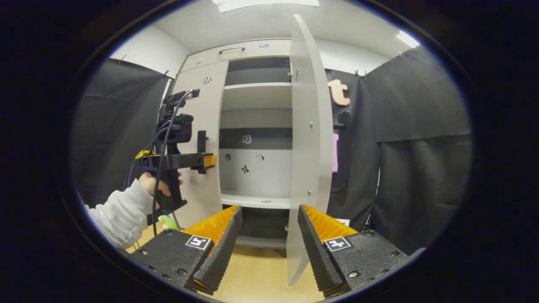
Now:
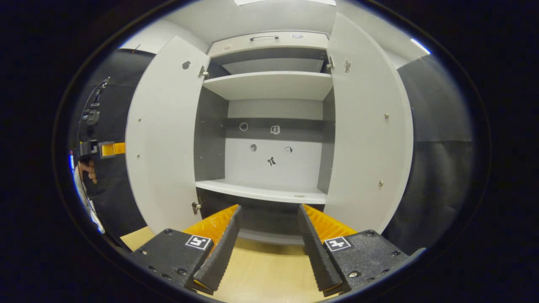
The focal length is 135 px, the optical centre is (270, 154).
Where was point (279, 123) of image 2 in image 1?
[251, 132]
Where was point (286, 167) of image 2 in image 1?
[258, 175]
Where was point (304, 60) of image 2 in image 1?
[271, 70]
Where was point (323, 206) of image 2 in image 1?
[289, 211]
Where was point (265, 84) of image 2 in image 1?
[232, 97]
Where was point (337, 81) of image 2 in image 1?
[294, 90]
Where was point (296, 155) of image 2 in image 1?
[268, 163]
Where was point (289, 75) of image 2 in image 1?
[251, 87]
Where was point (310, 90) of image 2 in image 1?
[276, 99]
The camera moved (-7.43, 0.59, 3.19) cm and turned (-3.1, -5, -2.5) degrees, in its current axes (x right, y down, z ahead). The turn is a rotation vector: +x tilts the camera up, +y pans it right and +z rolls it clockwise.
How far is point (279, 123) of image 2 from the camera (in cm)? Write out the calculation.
In image 1: (251, 132)
Lens distortion: too large to triangulate
Estimated depth ≈ 60.1 cm
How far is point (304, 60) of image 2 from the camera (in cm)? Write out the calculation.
In image 1: (271, 70)
Lens distortion: too large to triangulate
Estimated depth ≈ 41.1 cm
